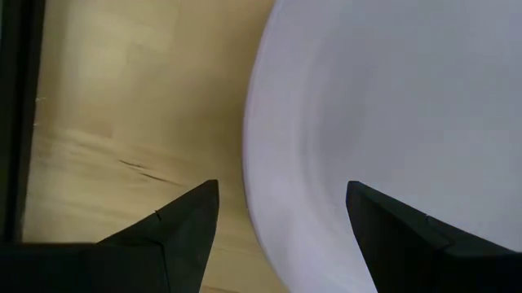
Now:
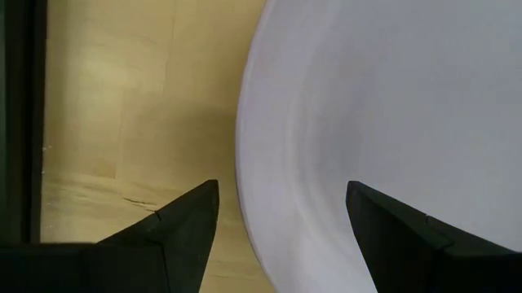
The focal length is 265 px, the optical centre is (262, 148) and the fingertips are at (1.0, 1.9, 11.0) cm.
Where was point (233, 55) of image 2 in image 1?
[244, 28]
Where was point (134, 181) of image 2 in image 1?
[131, 143]
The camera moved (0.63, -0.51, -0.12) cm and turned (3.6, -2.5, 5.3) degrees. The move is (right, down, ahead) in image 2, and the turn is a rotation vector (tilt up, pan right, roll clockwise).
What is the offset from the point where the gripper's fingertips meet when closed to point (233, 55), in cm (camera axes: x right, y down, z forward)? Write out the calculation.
Same point in image 1: (244, 28)
Lens distortion: small
With the camera's turn undone = (244, 28) rotated by (-3.6, 2.5, -5.3) degrees = (246, 49)
Disparity in x = 246 - 233 = 13 px
Pixels from centre = 246 - 262 = -16 px
Depth = (focal length * move right - pixels from centre * move ahead) / disparity = (265 * 0.63 - (-16) * (-0.12)) / 13 = (166.95 - 1.92) / 13 = 165.03 / 13 = 12.7 cm
Right of the camera = (x - centre x) * depth / focal length = (233 - 262) * 12.7 / 265 = -1.4 cm
Down from the camera = (y - centre y) * depth / focal length = (55 - 148) * 12.7 / 265 = -4.5 cm
From the fingertips = (right, down, depth) - fingertips = (-1.4, -4.5, 12.7) - (1.0, 1.9, 11.0) = (-2.4, -6.4, 1.7) cm
Between the fingers? no
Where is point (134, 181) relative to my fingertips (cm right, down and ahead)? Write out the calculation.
Same point in image 1: (131, 143)
Lens distortion: small
With the camera's turn undone = (131, 143) rotated by (-3.6, 2.5, -5.3) degrees = (146, 171)
Disparity in x = 146 - 134 = 12 px
Pixels from centre = 146 - 262 = -116 px
Depth = (focal length * move right - pixels from centre * move ahead) / disparity = (265 * 0.63 - (-116) * (-0.12)) / 12 = (166.95 - 13.92) / 12 = 153.03 / 12 = 12.8 cm
Right of the camera = (x - centre x) * depth / focal length = (134 - 262) * 12.8 / 265 = -6.2 cm
Down from the camera = (y - centre y) * depth / focal length = (181 - 148) * 12.8 / 265 = 1.6 cm
From the fingertips = (right, down, depth) - fingertips = (-6.2, 1.6, 12.8) - (1.0, 1.9, 11.0) = (-7.2, -0.3, 1.8) cm
Between the fingers? no
